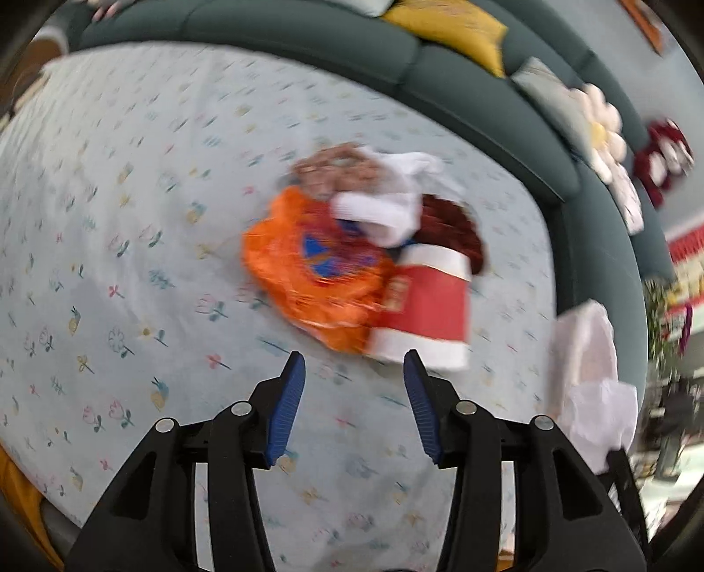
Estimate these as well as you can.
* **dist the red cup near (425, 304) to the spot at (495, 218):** 7.7 in
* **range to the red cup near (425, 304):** 7.0 in
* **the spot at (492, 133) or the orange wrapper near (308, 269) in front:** the orange wrapper near (308, 269)
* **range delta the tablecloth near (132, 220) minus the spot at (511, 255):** -4.9 in
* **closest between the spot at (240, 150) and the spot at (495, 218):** the spot at (240, 150)
